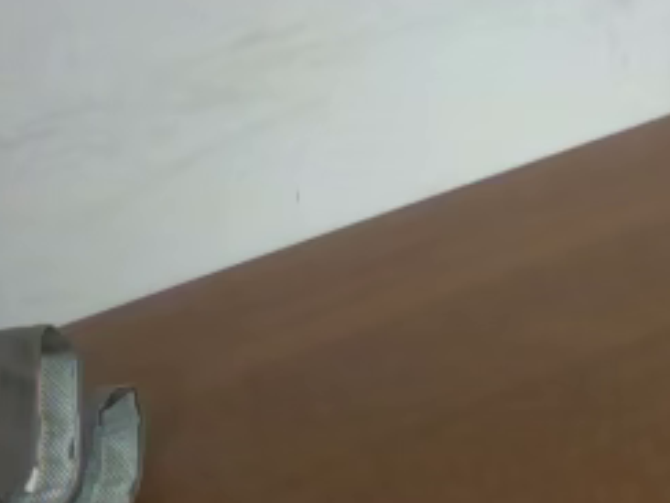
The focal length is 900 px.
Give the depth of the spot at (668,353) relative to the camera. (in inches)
16.6

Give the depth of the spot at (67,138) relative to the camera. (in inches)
22.9

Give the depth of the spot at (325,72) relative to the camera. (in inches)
24.1

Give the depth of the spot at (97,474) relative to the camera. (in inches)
16.4

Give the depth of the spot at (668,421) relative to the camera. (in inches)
14.8

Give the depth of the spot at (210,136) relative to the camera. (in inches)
23.9

